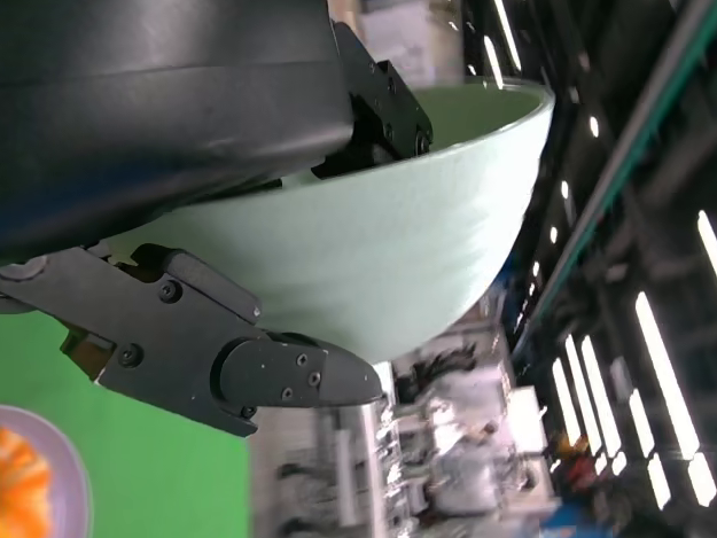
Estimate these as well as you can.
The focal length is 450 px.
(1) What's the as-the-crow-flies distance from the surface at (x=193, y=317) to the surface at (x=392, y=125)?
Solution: The actual distance between the surface at (x=193, y=317) and the surface at (x=392, y=125) is close to 0.08 m.
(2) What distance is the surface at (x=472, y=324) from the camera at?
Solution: From the lens, the surface at (x=472, y=324) is about 6.02 m away.
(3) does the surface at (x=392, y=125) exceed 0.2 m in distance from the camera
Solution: no
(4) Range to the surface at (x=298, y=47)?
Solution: The distance from the camera to the surface at (x=298, y=47) comes out to 0.09 m.
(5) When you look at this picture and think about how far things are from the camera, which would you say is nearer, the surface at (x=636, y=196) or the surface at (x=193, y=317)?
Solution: The nearer to the camera, of the surface at (x=636, y=196) and the surface at (x=193, y=317), is the surface at (x=193, y=317).
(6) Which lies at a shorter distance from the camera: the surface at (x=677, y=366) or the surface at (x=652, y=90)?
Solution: Comparing the surface at (x=677, y=366) with the surface at (x=652, y=90), the nearer to the camera is the surface at (x=652, y=90).
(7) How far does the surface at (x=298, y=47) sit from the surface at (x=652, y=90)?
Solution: The vector from the surface at (x=652, y=90) to the surface at (x=298, y=47) has a length of 4.27 m.
